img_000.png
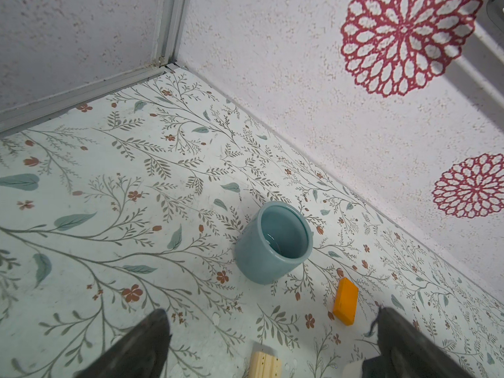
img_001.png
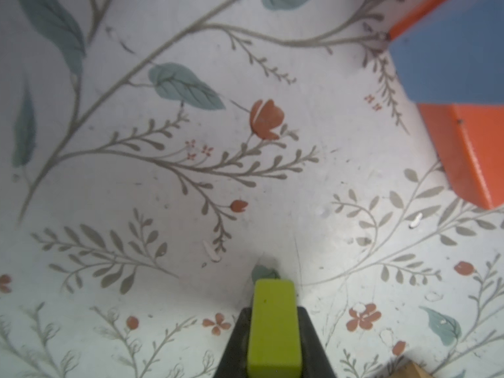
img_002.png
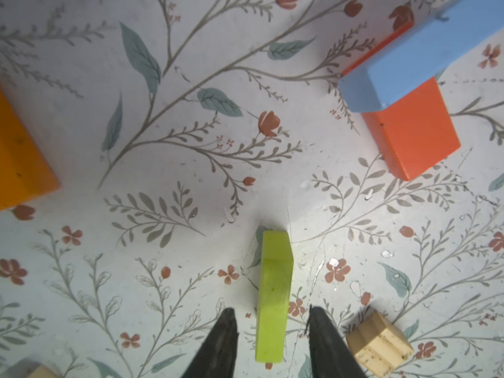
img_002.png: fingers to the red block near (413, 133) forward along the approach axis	4.3 centimeters.
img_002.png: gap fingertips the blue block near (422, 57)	10.6 centimeters.
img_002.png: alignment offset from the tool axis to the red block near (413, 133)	Right 6.6 centimeters, then up 6.5 centimeters.
